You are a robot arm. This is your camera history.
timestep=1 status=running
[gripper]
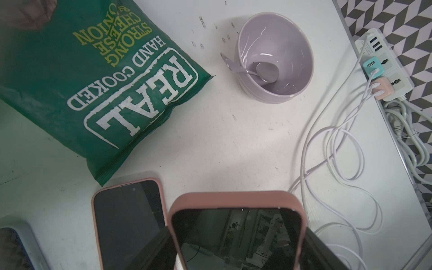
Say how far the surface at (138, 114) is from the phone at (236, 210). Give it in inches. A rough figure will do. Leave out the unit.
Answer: 6
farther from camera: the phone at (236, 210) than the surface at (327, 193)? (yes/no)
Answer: No.
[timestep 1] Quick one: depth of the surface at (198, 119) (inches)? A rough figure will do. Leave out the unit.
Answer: 9
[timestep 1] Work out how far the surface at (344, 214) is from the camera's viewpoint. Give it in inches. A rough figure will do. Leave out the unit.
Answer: 11
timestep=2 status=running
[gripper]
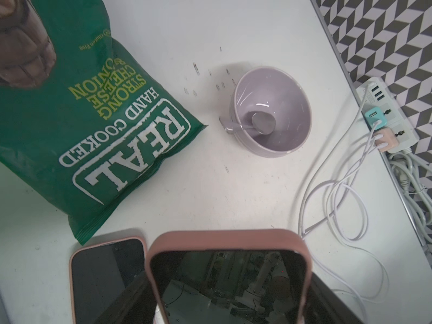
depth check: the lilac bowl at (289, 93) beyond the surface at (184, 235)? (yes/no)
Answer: Yes.
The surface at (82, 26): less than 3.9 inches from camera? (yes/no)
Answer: No.
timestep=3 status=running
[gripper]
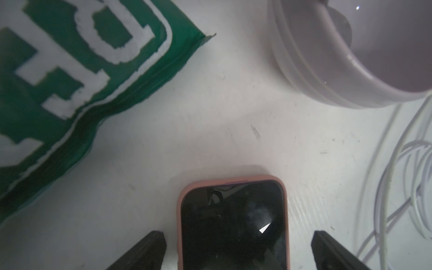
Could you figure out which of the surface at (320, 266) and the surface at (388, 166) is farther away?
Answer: surface at (388, 166)
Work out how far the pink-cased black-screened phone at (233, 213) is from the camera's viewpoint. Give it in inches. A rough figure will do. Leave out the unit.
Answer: 4
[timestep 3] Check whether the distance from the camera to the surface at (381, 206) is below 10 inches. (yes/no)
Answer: Yes.
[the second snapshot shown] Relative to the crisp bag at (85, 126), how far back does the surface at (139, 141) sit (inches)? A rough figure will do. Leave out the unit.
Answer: 1
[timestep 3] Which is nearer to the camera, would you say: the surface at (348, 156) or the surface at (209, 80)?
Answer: surface at (209, 80)
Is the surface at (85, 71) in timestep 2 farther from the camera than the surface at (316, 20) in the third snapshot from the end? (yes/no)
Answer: No.
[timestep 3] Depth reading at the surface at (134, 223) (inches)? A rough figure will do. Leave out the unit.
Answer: 4
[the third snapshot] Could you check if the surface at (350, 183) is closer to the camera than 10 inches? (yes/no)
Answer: Yes.
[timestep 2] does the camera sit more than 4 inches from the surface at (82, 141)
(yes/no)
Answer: Yes.
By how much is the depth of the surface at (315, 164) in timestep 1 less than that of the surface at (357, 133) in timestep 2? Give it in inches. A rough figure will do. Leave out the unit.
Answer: 4
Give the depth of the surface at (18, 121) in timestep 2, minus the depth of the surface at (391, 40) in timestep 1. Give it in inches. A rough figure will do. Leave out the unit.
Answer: -8
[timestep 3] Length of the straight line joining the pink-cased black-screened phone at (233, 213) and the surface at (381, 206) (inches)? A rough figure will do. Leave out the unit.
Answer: 6
